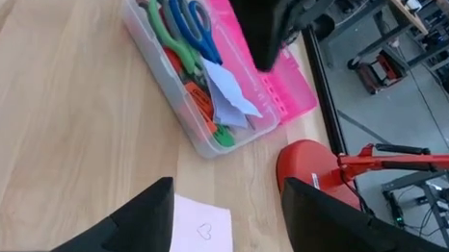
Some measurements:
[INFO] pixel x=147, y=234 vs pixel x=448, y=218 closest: pixel x=147, y=234
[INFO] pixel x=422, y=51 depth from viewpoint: 3.66 m
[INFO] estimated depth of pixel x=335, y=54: 3.37 m
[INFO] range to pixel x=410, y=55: 3.67 m
